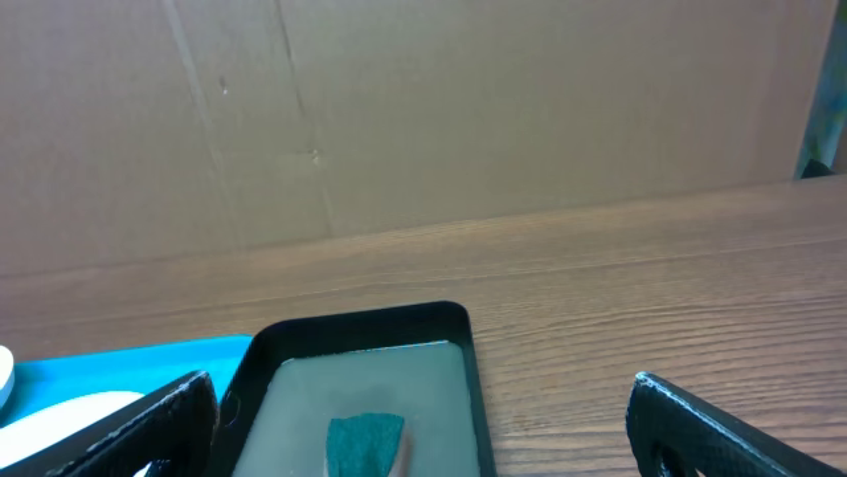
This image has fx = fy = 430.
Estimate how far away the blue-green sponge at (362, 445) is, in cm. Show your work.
Actual size ≈ 4.7 cm
Edges: (326, 445), (400, 445)
Size in pixels = 400 − 326 = 74 px
Depth = focal length × actual size ÷ size in pixels = 430 × 4.7 ÷ 74 = 27.3 cm
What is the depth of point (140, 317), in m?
0.517
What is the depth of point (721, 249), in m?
0.465
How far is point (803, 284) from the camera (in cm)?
39.4
